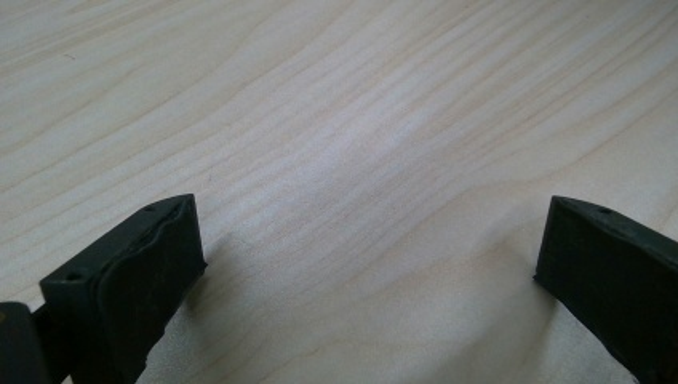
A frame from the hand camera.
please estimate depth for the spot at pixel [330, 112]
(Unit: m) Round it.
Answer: around 0.12 meters
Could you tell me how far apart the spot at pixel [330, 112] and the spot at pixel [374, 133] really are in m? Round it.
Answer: around 0.02 meters
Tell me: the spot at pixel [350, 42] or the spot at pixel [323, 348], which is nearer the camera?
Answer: the spot at pixel [323, 348]
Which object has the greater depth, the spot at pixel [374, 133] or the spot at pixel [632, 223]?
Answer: the spot at pixel [374, 133]
